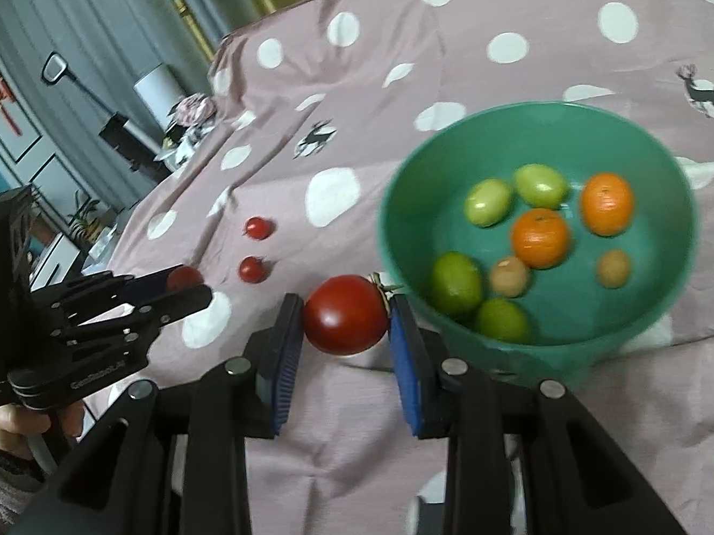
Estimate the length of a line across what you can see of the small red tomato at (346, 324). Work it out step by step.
True size ≈ 2.8 cm
Edge pixels: (331, 278), (356, 353)
Apparent size = √((356 - 331)² + (353 - 278)²) = 79 px
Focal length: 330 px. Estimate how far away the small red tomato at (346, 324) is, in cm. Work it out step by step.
Depth = focal length × true size / apparent size = 330 × 2.8 / 79 = 11.7 cm
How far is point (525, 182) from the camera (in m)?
0.241
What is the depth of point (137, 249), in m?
0.514
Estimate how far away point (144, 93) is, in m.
1.087
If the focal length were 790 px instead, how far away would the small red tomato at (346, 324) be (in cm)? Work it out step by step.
Depth = focal length × true size / apparent size = 790 × 2.8 / 79 = 28.0 cm
